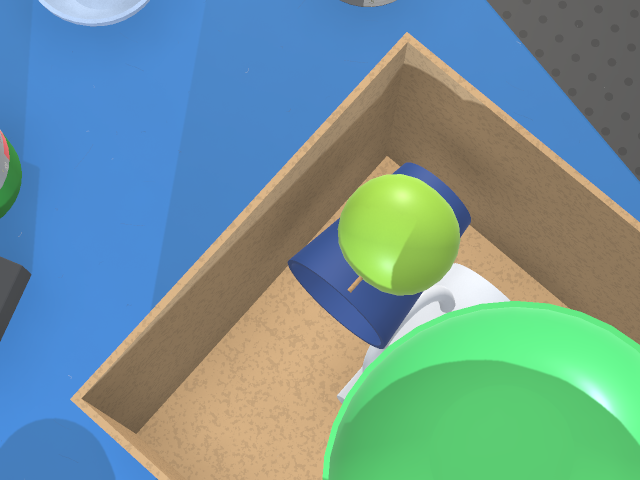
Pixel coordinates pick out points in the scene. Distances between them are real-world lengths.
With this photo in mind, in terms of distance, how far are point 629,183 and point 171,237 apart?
0.32m

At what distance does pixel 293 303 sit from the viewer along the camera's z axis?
3.024 feet

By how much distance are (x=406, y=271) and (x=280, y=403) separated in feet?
0.72

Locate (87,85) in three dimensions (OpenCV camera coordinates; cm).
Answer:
(-16.2, -10.7, 95.8)

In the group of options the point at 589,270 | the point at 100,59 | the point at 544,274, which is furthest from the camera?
the point at 100,59

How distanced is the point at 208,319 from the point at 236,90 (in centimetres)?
20.1

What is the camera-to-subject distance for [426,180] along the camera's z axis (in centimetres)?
79.8

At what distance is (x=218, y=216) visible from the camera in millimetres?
938

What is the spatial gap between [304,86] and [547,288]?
8.55 inches

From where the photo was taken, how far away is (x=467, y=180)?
856 millimetres

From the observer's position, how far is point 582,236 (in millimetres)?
782

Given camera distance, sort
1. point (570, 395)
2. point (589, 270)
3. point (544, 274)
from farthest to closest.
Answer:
point (544, 274), point (589, 270), point (570, 395)

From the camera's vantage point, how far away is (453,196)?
79.8 centimetres

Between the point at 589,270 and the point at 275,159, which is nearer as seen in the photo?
the point at 589,270

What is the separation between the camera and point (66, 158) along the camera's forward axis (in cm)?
94.6

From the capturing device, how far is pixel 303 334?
917 millimetres

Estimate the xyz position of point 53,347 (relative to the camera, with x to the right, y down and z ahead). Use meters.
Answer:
(-0.177, 0.072, 0.918)

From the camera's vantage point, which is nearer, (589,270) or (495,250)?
(589,270)

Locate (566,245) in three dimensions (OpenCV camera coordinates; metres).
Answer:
(0.146, 0.003, 0.817)

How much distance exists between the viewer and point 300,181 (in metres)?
0.76

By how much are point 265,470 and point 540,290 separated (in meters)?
0.22

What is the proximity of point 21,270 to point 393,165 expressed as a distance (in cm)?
25.9

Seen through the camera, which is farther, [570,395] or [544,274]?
[544,274]
